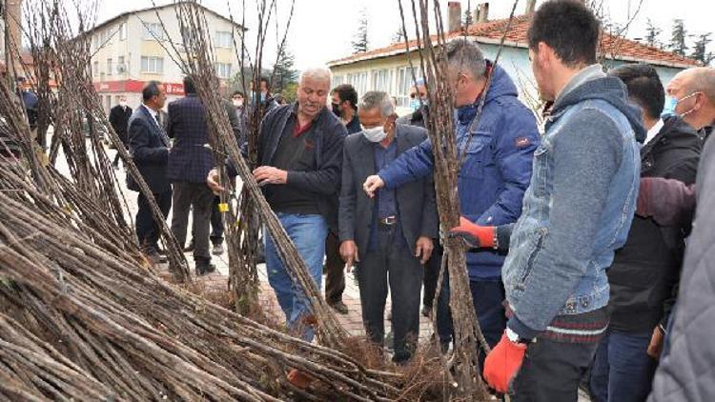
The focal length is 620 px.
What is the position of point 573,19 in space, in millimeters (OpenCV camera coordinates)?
(643, -541, 1832)

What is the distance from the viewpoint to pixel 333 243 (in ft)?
16.8

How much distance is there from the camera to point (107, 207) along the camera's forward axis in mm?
3348

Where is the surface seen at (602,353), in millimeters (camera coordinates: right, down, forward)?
(1223, 765, 3076)

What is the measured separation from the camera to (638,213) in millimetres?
2193

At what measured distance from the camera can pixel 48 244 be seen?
1.70 m

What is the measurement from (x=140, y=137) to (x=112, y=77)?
42003 mm

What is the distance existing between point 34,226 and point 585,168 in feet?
4.98

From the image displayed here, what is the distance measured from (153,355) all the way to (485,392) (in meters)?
1.16

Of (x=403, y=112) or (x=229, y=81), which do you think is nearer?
(x=229, y=81)

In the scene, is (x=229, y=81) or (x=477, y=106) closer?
(x=477, y=106)

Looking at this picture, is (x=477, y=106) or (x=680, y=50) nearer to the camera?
(x=477, y=106)

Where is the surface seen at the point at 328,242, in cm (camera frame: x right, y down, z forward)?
(-24, 35, 517)

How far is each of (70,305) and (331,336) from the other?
1161 millimetres

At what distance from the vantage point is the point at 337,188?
365 cm

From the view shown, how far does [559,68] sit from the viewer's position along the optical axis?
1.88 metres

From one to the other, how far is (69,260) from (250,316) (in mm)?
1338

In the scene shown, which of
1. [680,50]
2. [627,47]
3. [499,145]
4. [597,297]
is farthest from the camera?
[680,50]

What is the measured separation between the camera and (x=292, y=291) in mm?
3539

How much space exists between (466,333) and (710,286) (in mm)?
1431

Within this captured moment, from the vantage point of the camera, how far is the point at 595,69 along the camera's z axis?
6.02 feet

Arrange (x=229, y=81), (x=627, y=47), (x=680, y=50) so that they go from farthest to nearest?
(x=680, y=50) → (x=627, y=47) → (x=229, y=81)

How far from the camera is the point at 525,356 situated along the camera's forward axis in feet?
6.43
